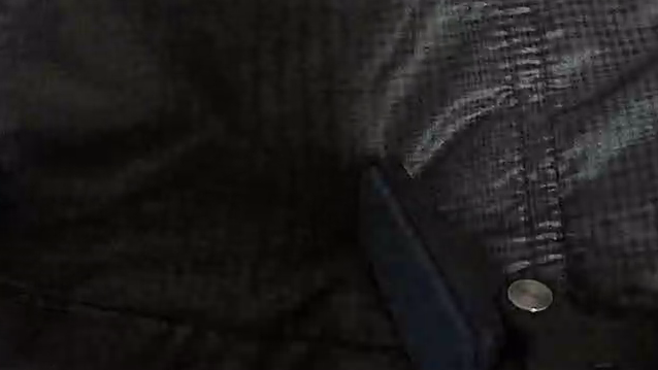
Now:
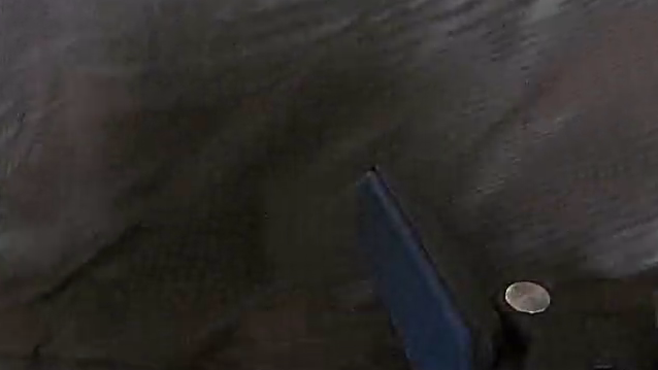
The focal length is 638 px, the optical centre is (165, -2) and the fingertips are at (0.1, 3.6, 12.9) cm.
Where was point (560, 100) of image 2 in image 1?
out of view
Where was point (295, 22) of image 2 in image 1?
out of view
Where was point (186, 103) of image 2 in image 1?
out of view
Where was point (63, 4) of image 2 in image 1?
out of view
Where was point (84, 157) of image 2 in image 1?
[112, 38]
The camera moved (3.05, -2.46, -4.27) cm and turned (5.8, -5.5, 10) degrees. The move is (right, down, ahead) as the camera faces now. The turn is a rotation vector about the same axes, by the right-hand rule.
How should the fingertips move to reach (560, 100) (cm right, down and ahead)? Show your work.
In image 1: out of view, so can't triangulate
Estimated depth ≈ 13.4 cm
Right of the camera ≈ 9.8 cm
Down from the camera ≈ 2.5 cm
Offset = (right, down, depth) - fingertips = (9.8, 2.5, 13.4) - (0.1, 3.6, 12.9) = (9.7, -1.1, 0.5) cm
If I closed now, would that point be between the fingertips? no
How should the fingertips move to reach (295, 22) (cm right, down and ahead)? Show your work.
In image 1: out of view, so can't triangulate
Estimated depth ≈ 18.9 cm
Right of the camera = (x - centre x) · depth / focal length = (295 - 165) · 18.9 / 638 = 3.9 cm
Down from the camera = (y - centre y) · depth / focal length = (22 - (-2)) · 18.9 / 638 = 0.7 cm
Offset = (right, down, depth) - fingertips = (3.9, 0.7, 18.9) - (0.1, 3.6, 12.9) = (3.8, -2.9, 6.0) cm
If I closed now, would that point be between the fingertips? no
